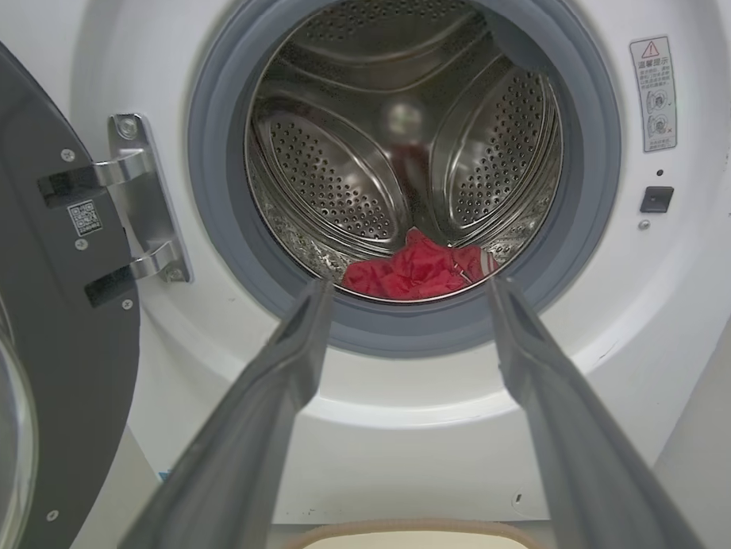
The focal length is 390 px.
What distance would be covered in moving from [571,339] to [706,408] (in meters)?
0.56

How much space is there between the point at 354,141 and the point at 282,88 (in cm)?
13.9

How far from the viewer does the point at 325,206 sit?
75.4 cm

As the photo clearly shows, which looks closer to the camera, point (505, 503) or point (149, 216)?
point (149, 216)

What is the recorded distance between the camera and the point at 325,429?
17.31 inches

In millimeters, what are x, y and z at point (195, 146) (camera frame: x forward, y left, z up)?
(315, 129, 98)

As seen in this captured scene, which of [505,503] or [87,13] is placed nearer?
[87,13]

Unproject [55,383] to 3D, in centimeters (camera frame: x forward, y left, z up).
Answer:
(28.4, 20.6, -7.3)

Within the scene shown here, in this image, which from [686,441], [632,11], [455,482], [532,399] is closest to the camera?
[532,399]

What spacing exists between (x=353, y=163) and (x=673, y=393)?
576mm

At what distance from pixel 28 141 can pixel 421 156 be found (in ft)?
1.76

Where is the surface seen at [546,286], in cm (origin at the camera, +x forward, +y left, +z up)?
(34.3, -16.6, -1.2)

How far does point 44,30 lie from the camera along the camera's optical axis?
0.27 m

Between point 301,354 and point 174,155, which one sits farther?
point 174,155

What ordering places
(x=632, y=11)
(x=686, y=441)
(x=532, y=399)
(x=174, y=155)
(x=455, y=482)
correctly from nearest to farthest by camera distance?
(x=532, y=399), (x=632, y=11), (x=174, y=155), (x=455, y=482), (x=686, y=441)

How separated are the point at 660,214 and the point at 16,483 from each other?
1.481ft

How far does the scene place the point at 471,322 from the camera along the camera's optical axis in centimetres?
38.0

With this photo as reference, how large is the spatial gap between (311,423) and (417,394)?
117mm

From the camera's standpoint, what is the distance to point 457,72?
0.60 m

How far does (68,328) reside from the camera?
28.6cm

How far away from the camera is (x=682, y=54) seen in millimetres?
237

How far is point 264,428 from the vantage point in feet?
0.24

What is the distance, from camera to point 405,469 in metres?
0.47
